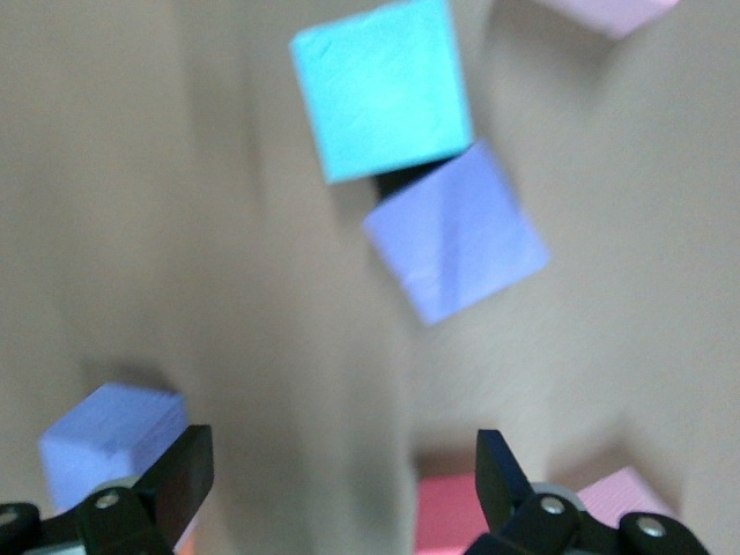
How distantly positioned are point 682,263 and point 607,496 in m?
0.152

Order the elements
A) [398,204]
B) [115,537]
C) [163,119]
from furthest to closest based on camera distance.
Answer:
[163,119] > [398,204] > [115,537]

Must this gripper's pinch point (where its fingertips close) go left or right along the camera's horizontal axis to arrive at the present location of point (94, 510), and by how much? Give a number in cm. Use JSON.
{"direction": "left", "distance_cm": 5.3}

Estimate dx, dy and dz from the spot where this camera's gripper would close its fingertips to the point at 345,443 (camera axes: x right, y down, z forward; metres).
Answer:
(-0.009, 0.049, 0.145)

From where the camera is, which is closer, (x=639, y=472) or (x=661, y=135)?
(x=661, y=135)

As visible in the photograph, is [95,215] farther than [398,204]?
Yes

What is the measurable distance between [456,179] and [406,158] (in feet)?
0.074

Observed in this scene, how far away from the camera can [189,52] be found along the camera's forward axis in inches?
9.53

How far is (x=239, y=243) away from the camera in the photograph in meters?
0.273

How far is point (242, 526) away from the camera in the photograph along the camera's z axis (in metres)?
0.348

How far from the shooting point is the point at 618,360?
26.4cm

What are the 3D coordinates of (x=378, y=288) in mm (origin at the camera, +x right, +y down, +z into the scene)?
(3, 4, 270)

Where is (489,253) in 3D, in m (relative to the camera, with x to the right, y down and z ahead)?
(0.050, -0.013, 0.195)

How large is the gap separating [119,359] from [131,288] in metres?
0.057

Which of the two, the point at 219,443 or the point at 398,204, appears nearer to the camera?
the point at 398,204

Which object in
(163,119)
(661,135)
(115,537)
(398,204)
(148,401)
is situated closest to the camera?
(115,537)

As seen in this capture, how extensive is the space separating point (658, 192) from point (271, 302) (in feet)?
0.745

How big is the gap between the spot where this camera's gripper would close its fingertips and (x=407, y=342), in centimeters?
12.1

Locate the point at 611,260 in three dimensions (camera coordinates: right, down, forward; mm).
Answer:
(131, -12, 246)

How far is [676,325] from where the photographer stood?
252 mm

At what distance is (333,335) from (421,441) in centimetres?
9.4

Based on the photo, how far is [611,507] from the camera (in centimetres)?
27.2

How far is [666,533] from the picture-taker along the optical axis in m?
0.093

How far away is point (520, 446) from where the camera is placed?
291mm

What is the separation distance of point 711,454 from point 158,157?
0.381 m

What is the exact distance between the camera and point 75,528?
3.89 inches

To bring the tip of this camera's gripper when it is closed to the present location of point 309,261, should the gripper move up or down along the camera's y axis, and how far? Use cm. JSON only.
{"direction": "up", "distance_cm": 7.5}
